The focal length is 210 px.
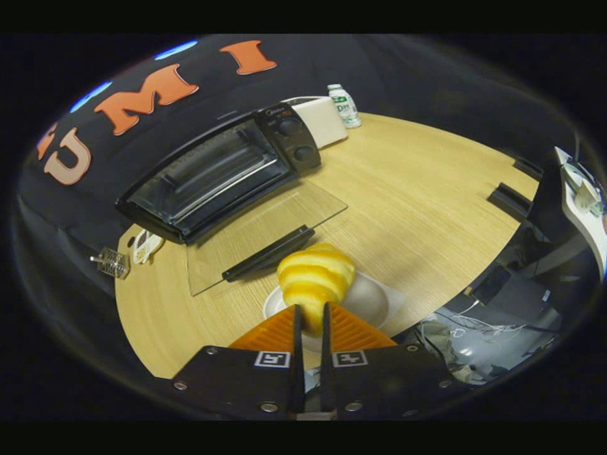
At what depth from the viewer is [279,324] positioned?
0.348 feet

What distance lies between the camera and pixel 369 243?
10.85 inches

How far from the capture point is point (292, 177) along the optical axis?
400 mm

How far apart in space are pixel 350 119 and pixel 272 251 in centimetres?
47.3

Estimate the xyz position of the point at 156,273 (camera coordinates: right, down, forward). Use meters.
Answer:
(-0.363, 0.125, 0.403)

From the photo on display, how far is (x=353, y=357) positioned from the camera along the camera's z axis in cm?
6.4

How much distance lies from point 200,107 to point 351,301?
897mm

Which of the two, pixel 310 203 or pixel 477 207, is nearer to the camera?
pixel 477 207

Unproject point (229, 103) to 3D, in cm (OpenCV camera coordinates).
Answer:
(-30.7, -58.6, 66.8)

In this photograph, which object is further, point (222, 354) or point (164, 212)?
point (164, 212)

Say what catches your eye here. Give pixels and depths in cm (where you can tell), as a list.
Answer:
- wire holder (112, 261)
- yellow ridged pastry (315, 275)
- cream box (320, 120): 42.2 cm
- small white bottle (344, 105): 46.2 cm
- dark door handle (269, 253): 27.6 cm
- white plate (374, 300): 21.6 cm

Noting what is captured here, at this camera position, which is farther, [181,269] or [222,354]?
[181,269]

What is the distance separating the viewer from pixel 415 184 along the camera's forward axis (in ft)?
1.028

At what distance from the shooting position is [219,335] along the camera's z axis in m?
0.261

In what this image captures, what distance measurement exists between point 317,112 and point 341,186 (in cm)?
21.9

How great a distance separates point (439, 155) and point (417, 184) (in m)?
0.128

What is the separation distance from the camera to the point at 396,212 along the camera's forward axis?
29.1 cm

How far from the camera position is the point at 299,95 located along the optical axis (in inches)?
29.97
